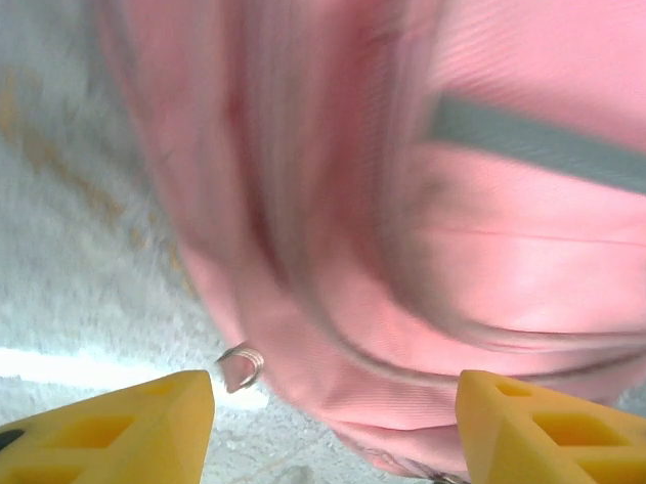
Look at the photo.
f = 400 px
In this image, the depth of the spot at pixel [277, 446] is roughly 8.5 in.
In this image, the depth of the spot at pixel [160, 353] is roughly 6.8 in.
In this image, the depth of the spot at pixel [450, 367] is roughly 5.1 in.
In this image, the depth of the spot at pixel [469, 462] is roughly 3.4 in.
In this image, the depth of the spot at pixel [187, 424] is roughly 3.1 in.
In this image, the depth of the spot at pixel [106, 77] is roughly 5.7 in.
